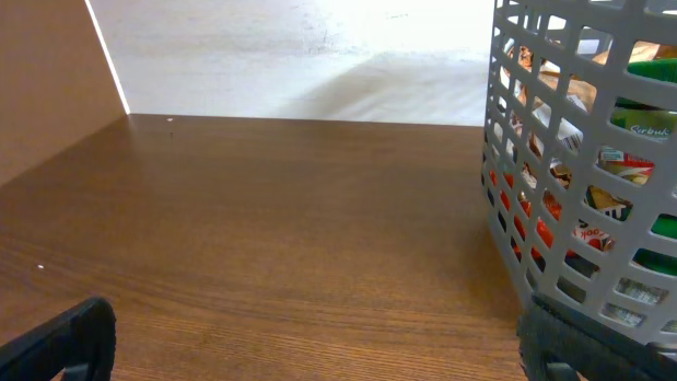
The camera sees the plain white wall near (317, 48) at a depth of 58 cm.
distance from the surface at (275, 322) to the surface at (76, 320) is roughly 23 cm
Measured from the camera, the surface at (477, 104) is 58 cm away.
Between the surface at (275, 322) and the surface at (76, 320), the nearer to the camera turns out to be the surface at (76, 320).
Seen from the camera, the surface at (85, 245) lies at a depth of 38 cm.
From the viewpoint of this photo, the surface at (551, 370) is 8 cm away.
